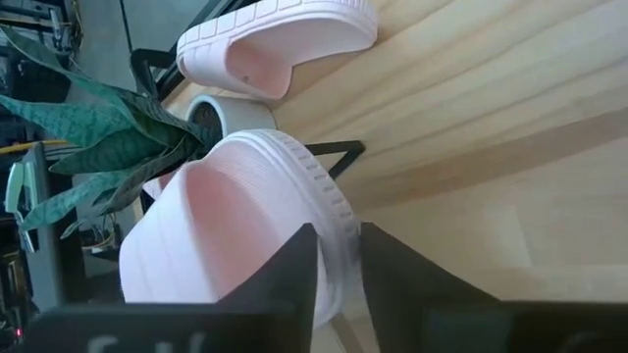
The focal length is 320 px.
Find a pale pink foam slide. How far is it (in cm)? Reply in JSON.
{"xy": [240, 50], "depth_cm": 30.2}
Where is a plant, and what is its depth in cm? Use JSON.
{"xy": [138, 142], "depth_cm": 30.7}
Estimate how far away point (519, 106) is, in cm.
22.4
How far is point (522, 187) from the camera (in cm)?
22.8
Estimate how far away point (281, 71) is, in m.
0.357
